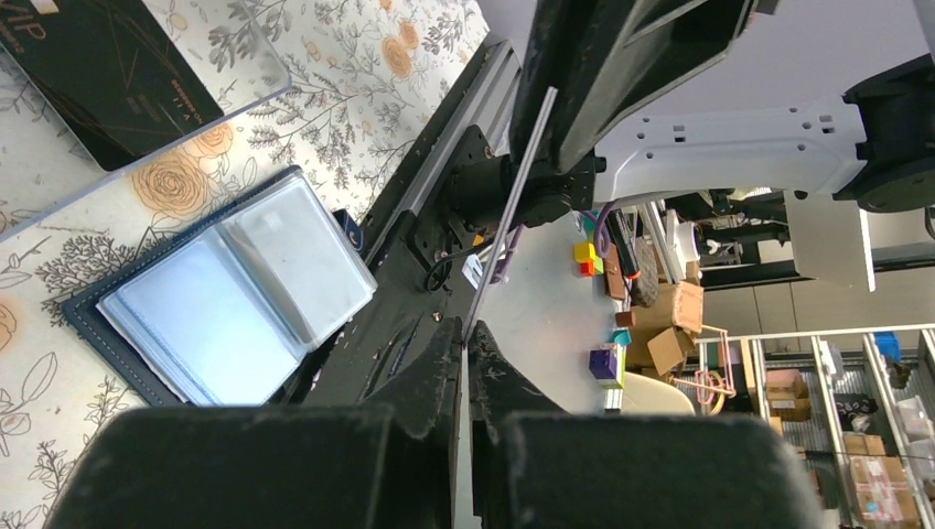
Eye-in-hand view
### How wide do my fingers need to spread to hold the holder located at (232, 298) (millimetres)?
It measures about 100 mm.

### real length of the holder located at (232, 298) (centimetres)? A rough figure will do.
My estimate is 14 cm.

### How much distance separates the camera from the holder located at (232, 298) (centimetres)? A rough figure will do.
About 26 cm from the camera.

